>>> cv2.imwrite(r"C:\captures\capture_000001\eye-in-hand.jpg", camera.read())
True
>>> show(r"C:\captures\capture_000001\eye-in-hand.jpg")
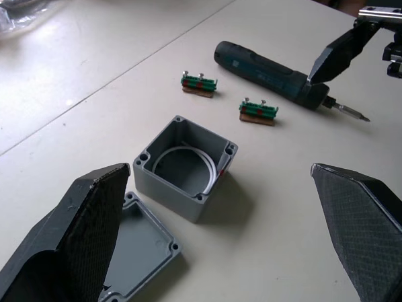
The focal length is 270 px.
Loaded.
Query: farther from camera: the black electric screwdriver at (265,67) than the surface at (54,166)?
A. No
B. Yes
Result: B
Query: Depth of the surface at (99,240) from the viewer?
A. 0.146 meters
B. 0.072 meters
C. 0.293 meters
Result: B
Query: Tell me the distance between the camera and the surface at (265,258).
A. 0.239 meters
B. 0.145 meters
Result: A
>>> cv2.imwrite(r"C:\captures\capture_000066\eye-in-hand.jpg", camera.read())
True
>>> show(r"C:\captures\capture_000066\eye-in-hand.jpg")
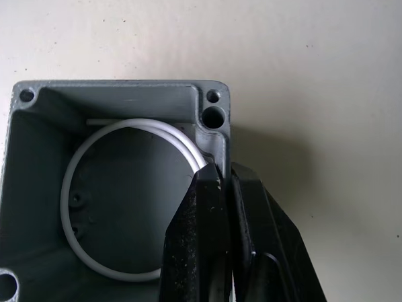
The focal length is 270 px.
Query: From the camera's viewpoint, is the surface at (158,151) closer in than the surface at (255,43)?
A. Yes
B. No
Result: A
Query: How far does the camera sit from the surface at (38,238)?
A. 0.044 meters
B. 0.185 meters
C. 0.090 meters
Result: C
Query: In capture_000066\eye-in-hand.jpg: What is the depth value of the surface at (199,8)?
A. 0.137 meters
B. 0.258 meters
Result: A
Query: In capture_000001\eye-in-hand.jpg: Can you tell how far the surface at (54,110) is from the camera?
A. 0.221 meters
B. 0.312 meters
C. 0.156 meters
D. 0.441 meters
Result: B
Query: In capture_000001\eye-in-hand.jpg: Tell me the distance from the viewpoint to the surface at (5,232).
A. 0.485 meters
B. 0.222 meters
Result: B
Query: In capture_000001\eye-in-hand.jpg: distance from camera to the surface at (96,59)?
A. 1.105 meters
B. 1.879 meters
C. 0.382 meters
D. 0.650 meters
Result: C
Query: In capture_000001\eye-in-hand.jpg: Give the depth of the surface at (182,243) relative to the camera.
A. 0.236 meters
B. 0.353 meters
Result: A
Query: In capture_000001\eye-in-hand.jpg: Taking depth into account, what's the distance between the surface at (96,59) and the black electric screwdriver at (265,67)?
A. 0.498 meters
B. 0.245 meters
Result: B
